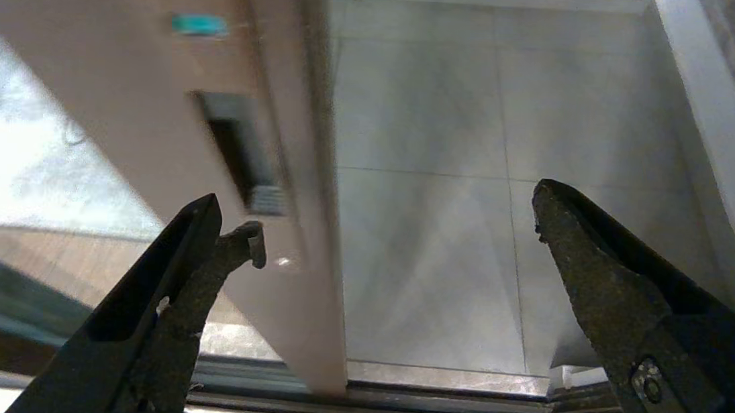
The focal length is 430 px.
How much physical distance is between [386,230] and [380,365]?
370 mm

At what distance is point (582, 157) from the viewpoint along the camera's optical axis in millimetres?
1337

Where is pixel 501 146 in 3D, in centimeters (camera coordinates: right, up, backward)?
(40.9, 18.4, -134.6)

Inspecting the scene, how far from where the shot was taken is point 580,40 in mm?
1489

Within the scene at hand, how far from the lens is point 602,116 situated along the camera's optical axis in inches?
54.75

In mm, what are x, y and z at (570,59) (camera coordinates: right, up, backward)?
(669, 487, -1458)

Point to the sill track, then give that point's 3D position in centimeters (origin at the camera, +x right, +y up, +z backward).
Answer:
[425,405], at (14.3, -50.1, -108.1)

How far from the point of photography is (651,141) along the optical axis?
4.457 ft

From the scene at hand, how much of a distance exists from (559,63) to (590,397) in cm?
104.5

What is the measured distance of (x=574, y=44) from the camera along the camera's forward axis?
4.856ft

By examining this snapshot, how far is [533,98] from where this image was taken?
4.641 feet

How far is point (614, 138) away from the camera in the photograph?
1362 mm

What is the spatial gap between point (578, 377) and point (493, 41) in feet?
3.528

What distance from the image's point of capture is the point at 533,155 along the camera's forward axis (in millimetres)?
1337

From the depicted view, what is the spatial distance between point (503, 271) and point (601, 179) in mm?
423
